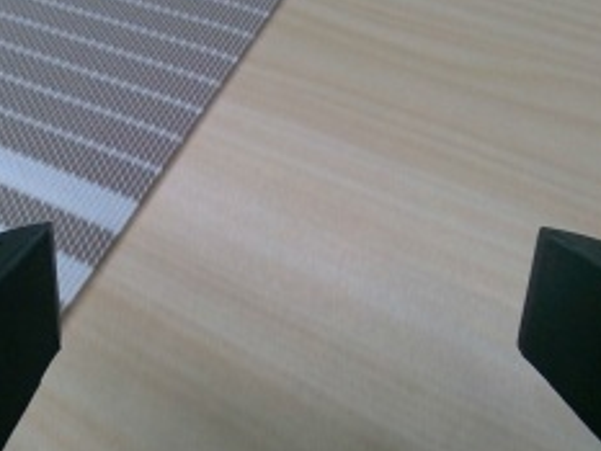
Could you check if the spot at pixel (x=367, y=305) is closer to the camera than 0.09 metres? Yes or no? No.
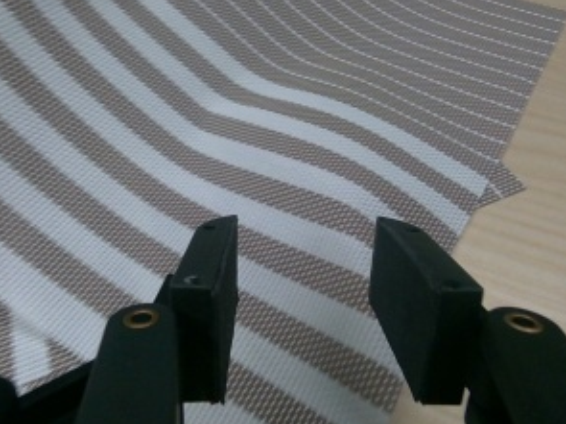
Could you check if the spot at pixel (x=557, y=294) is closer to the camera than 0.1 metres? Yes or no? No.
